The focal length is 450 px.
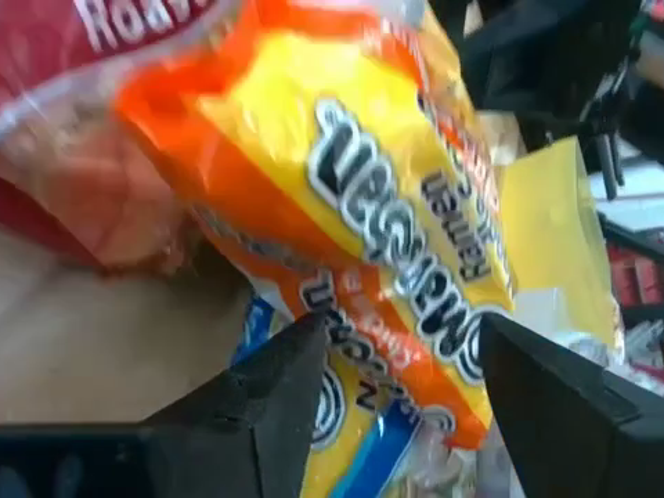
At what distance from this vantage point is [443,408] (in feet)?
0.377

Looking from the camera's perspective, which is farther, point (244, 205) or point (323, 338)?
point (323, 338)

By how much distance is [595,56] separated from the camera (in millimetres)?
149

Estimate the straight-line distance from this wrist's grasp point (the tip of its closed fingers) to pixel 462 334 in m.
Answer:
0.016

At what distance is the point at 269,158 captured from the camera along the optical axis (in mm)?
70

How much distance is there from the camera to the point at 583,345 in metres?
0.213

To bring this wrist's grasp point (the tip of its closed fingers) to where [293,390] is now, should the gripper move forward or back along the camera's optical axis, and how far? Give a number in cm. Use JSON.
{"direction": "back", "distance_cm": 3.2}

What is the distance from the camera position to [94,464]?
0.121 feet

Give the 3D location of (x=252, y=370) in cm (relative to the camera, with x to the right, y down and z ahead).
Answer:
(-1.3, 2.0, 7.5)

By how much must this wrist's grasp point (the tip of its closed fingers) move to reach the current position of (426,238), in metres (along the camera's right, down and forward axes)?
(0.003, -0.022, -0.011)

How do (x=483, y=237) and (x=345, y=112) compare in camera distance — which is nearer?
(x=345, y=112)

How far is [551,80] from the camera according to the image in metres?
0.165

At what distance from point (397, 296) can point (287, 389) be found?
35mm

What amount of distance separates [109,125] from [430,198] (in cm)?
6.4

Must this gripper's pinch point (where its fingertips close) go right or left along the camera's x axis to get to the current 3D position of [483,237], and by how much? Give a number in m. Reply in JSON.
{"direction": "right", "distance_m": 0.019}

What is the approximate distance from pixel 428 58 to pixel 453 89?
0.036 feet

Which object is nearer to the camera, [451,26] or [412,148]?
[412,148]

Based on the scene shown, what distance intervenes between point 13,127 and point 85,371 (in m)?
0.059

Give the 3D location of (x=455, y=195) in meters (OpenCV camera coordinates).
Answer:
(0.027, -0.012, 0.097)

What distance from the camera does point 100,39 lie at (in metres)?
0.086

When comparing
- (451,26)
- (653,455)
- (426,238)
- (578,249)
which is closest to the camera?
(653,455)

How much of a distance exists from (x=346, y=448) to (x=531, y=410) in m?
0.063

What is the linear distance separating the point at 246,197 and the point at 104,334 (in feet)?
0.211

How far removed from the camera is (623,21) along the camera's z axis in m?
0.137

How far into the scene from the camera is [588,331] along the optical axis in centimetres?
42.1

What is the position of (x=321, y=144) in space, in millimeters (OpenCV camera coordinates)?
(-2, -17, 74)

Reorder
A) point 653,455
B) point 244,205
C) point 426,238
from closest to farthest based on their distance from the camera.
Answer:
point 653,455 → point 244,205 → point 426,238
